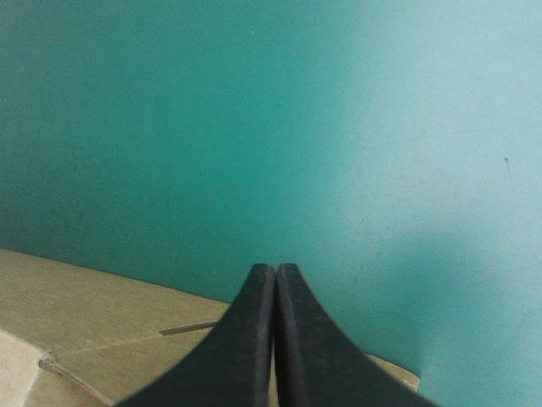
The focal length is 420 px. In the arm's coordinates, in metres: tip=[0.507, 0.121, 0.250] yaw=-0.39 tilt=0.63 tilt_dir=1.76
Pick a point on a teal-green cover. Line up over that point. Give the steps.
Teal-green cover: pixel (189, 142)
Spot straight below the gripper: (364, 272)
Error right in the image ≈ -0.140 m
Error up in the image ≈ 0.098 m
Image right, in the arm's axes = (cos(yaw), sin(yaw)) = (cos(-0.39), sin(-0.39)) = (0.925, -0.380)
Image up, in the arm's axes = (-sin(yaw), cos(yaw)) = (0.380, 0.925)
Move = error right · image right + error up · image up = -0.140 · (0.925, -0.380) + 0.098 · (0.380, 0.925) = (-0.092, 0.144) m
New position = tip + move = (0.507, 0.121) + (-0.092, 0.144) = (0.415, 0.265) m
Length of the move = √((-0.092)² + 0.144²) = 0.171 m
Lined up to begin with (within 0.02 m)? 0.171 ≥ 0.02, so no
